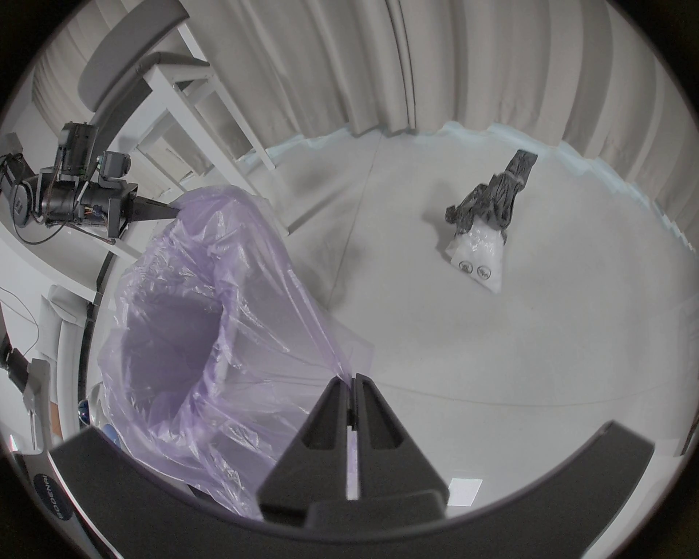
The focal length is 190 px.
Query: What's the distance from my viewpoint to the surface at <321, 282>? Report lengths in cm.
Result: 36.5 centimetres
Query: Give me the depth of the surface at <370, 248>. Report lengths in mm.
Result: 366 millimetres
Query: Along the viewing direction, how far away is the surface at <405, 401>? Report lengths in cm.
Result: 24.5 centimetres
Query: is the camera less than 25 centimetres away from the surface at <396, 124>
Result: no
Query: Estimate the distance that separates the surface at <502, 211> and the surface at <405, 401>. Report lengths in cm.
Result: 28.9 centimetres
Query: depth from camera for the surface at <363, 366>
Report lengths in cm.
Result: 28.6 centimetres
